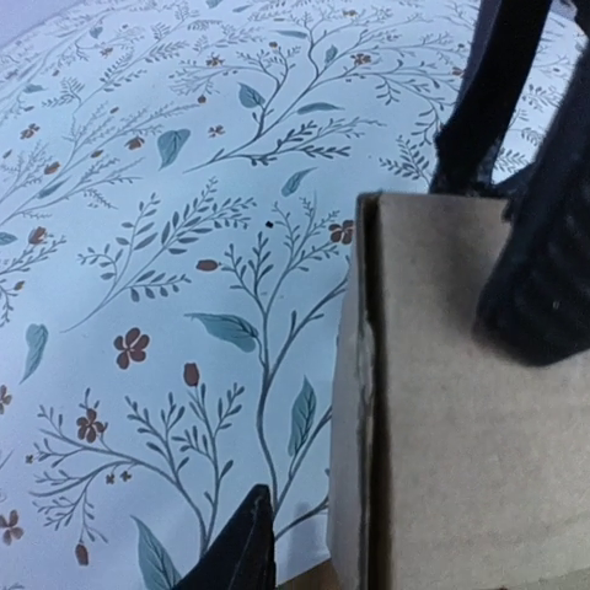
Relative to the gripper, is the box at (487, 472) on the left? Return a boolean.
false
